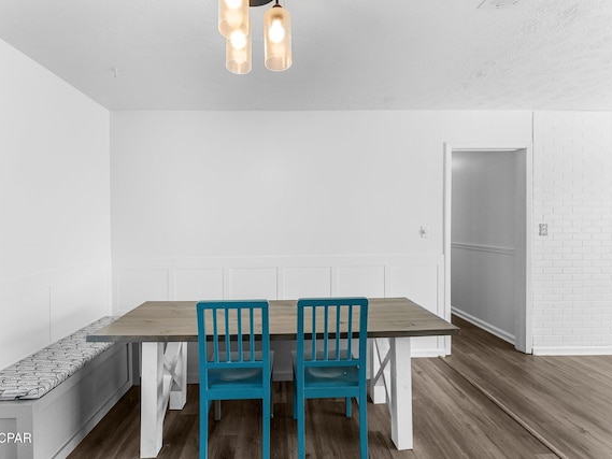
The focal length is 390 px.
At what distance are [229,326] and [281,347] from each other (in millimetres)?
1325

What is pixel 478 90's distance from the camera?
3320mm

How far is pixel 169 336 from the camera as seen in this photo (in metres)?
2.09

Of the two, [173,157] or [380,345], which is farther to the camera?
[173,157]

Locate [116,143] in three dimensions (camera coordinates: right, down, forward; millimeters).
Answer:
(-1855, -843, 3766)

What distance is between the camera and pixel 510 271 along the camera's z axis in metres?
4.32

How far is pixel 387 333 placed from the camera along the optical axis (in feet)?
7.15

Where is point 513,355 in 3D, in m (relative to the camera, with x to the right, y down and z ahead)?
(2.10, 1.28, 3.99)

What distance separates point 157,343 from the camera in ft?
7.44

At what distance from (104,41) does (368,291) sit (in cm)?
301

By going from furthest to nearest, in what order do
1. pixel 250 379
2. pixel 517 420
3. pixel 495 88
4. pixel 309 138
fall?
pixel 309 138, pixel 495 88, pixel 517 420, pixel 250 379

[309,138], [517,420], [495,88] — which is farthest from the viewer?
[309,138]

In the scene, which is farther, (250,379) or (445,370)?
(445,370)

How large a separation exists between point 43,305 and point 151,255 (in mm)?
1217

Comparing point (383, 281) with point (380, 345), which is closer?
point (380, 345)

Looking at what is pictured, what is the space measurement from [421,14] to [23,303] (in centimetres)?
293

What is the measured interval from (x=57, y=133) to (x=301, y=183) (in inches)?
83.0

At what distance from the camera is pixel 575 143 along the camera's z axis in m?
4.01

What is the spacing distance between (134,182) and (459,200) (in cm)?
412

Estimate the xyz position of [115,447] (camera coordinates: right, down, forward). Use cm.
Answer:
(-116, 133, 234)

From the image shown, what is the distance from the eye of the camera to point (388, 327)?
226 centimetres

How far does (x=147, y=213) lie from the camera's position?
3792mm

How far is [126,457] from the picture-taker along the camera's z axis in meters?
2.24
